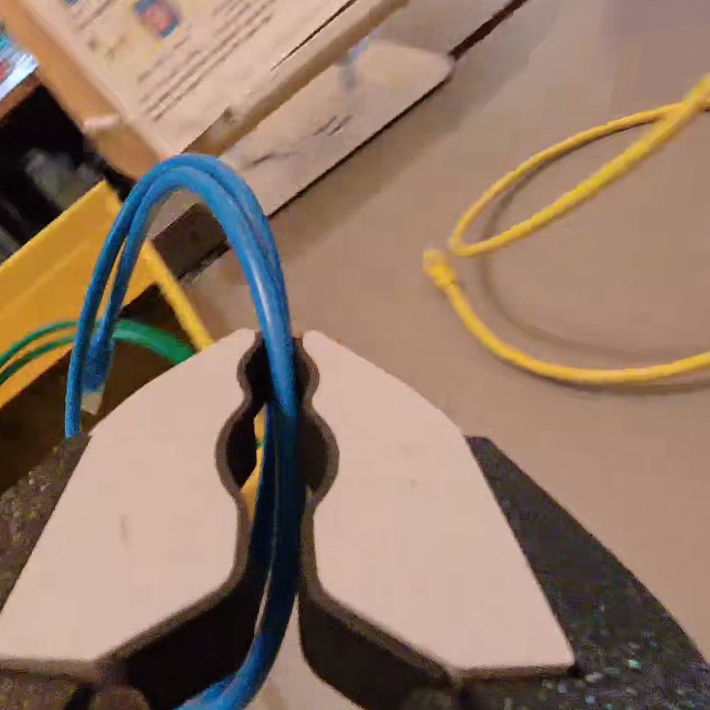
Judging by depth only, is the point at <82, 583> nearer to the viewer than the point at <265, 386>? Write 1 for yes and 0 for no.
1

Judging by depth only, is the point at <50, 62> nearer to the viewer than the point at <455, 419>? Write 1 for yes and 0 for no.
0

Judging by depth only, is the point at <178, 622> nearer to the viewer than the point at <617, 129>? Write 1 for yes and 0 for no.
1

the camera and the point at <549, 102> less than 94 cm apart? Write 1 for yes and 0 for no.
1

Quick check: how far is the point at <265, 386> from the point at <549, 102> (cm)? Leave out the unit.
39.2

